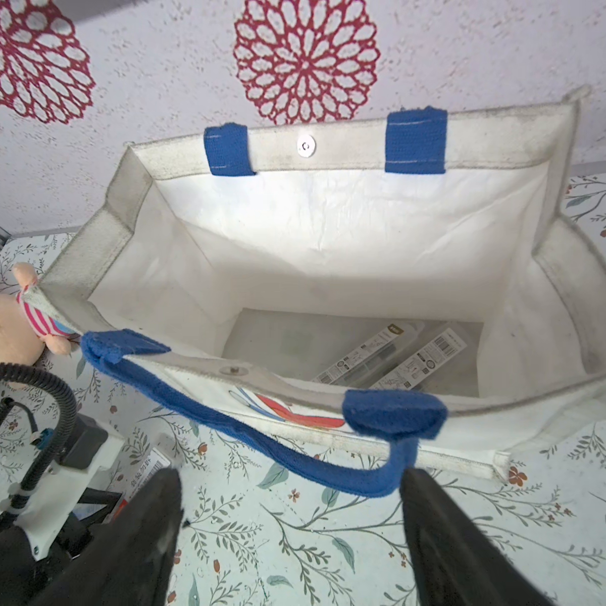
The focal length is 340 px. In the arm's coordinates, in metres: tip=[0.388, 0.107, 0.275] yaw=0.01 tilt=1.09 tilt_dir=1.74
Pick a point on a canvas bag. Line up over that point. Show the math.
Canvas bag: pixel (335, 152)
Where the gripper would land: (379, 528)
Gap right in the picture ≈ 0.016 m, ignoring height (the point only appears left of the landing spot because of the viewpoint)
Gap up in the picture ≈ 0.208 m
Picture right, in the arm's axes = (cos(yaw), sin(yaw)) = (cos(0.01), sin(0.01)) = (1.000, 0.010)
Picture up, in the arm's axes = (-sin(yaw), cos(yaw)) = (-0.010, 1.000)
Move = gap right · picture right + gap up · picture up = 0.016 · (1.000, 0.010) + 0.208 · (-0.010, 1.000) = (0.014, 0.208) m
Goal = tip + move = (0.388, 0.107) + (0.014, 0.208) = (0.402, 0.315) m
Distance to move = √(0.014² + 0.208²) = 0.208 m
Already lined up (within 0.02 m)? 0.208 ≥ 0.02, so no
